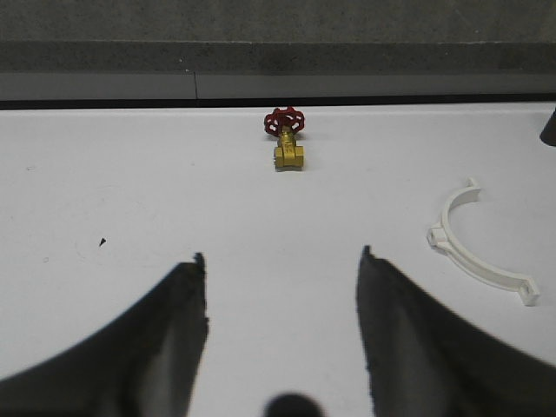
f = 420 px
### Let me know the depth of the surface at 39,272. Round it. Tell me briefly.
Its depth is about 16 inches.

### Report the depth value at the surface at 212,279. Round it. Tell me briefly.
Around 16 inches.

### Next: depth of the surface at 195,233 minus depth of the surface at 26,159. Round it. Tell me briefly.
That's about -3 inches.

